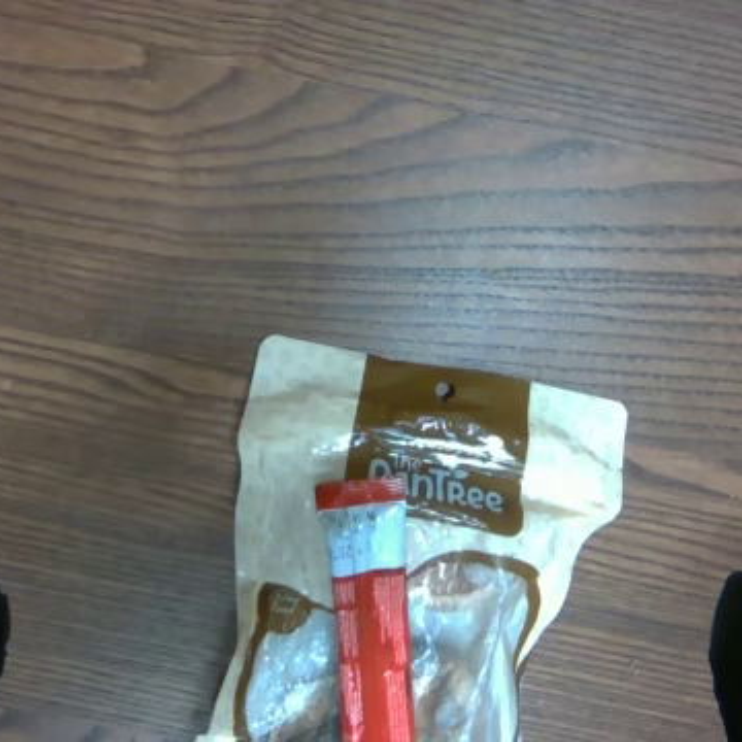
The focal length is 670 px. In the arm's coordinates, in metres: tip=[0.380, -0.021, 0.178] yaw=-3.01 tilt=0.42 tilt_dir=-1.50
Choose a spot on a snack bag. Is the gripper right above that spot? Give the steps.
Snack bag: pixel (497, 444)
Where the gripper would land: (337, 445)
Error right in the image ≈ 0.064 m
Error up in the image ≈ 0.001 m
Image right, in the arm's axes = (cos(yaw), sin(yaw)) = (cos(-3.01), sin(-3.01)) = (-0.991, -0.131)
Image up, in the arm's axes = (-sin(yaw), cos(yaw)) = (0.131, -0.991)
Move = error right × image right + error up × image up = 0.064 × (-0.991, -0.131) + 0.001 × (0.131, -0.991) = (-0.063, -0.009) m
Target = tip + move = (0.380, -0.021) + (-0.063, -0.009) = (0.317, -0.030) m
Distance to move = √((-0.063)² + (-0.009)²) = 0.064 m
Lined up (within 0.02 m)? 0.064 ≥ 0.02, so no
